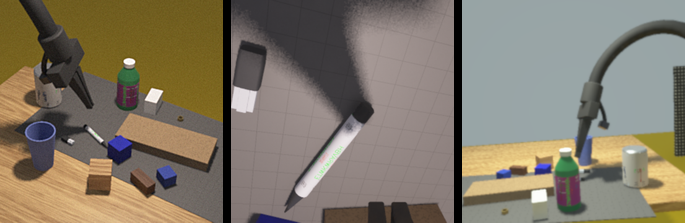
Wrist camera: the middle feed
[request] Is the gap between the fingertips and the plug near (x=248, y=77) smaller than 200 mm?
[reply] Yes
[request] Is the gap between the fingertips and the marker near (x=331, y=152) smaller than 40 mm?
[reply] No
